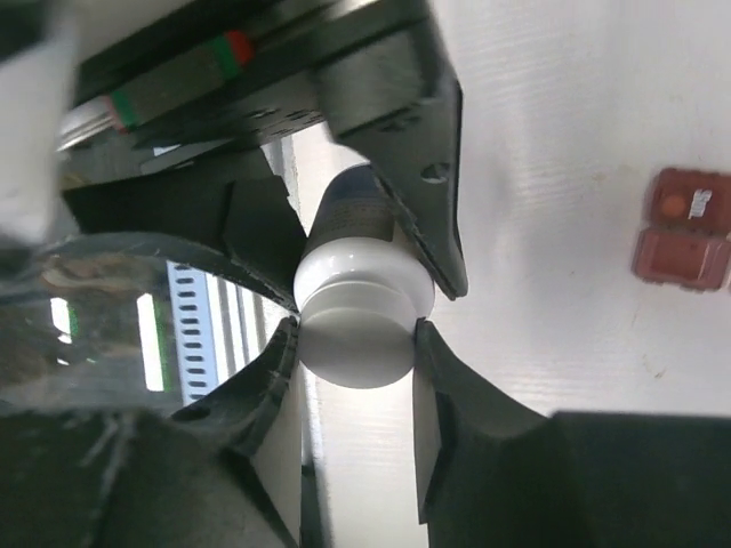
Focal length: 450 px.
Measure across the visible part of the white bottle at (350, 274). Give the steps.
Real size: about 4.7 cm
Edges: (302, 258), (433, 302)
Size in the image = sqrt((433 - 302)^2 + (302 - 258)^2) = 138 px
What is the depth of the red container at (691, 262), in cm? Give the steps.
Real size: about 2.5 cm
Edges: (678, 284), (686, 234)
Size in the image = sqrt((686 - 678)^2 + (284 - 234)^2) = 51 px
Distance = focal length * real size / size in the image = 450 * 2.5 / 51 = 22.1 cm
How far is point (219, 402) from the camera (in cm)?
8.1
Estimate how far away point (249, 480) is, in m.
0.07
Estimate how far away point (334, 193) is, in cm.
18.0
